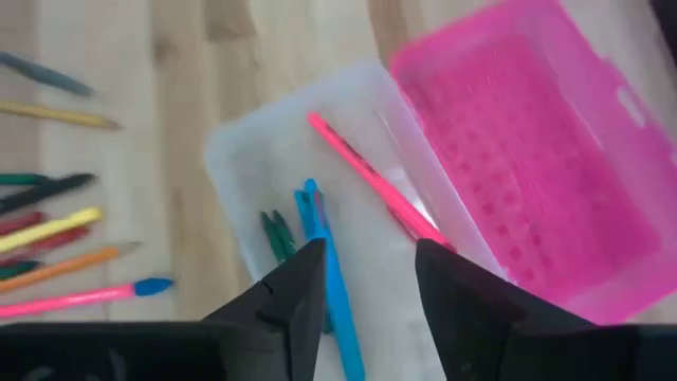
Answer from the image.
(1) If I'm facing the camera, should I look to my left or right of the pink pencil at (391, 191) to find the green pen at (11, 179)?
(1) left
(2) right
Solution: (2)
(2) If the arm adds an item to the left end of the row formed by the pink pencil at (391, 191) and the green pen at (11, 179), which one does it go next to, the green pen at (11, 179) or the pink pencil at (391, 191)?
(1) the pink pencil
(2) the green pen
Solution: (2)
